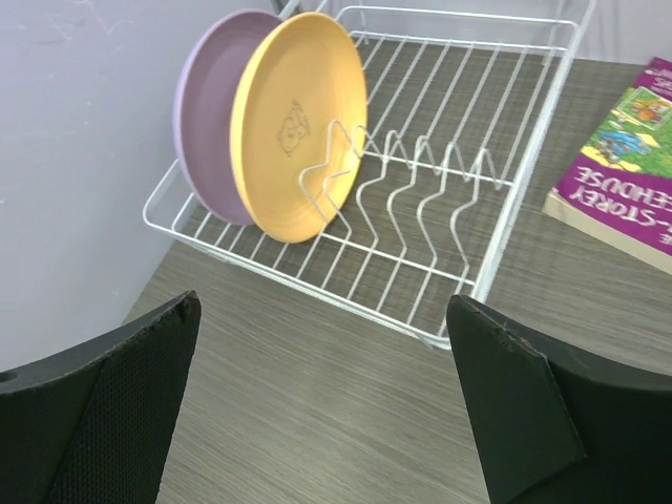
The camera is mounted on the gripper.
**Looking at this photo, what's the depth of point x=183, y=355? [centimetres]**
13.3

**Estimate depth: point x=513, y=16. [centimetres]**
45.8

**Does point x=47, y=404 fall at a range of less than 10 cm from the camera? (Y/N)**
Y

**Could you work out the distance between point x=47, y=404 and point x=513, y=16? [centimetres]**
54.6

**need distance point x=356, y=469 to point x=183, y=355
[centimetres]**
26.2

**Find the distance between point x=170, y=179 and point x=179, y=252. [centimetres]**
10.3

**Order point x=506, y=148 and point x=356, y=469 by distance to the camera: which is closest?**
point x=356, y=469

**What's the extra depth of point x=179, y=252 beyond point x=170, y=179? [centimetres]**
6.8

